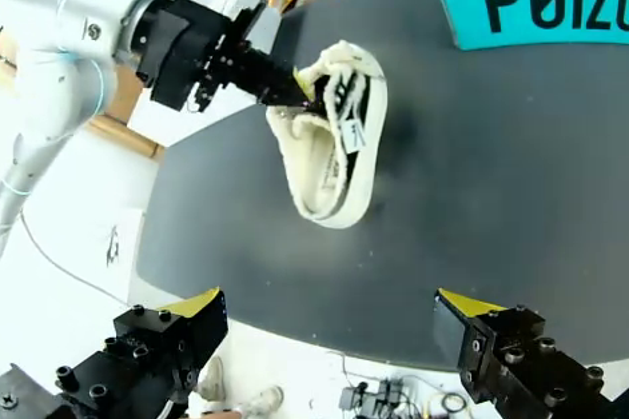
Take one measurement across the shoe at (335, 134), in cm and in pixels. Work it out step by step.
Actual size ≈ 12.9 cm
Endpoints: (268, 122), (378, 142)
Apparent size = √((378 − 268)² + (142 − 122)²) = 112 px
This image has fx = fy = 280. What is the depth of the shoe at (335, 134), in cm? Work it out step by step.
Distance = focal length × actual size / apparent size = 280 × 12.9 / 112 = 32.2 cm
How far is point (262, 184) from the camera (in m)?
0.422
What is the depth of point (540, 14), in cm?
21.0
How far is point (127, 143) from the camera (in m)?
1.156
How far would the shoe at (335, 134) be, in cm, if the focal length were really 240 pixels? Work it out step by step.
Distance = focal length × actual size / apparent size = 240 × 12.9 / 112 = 27.6 cm
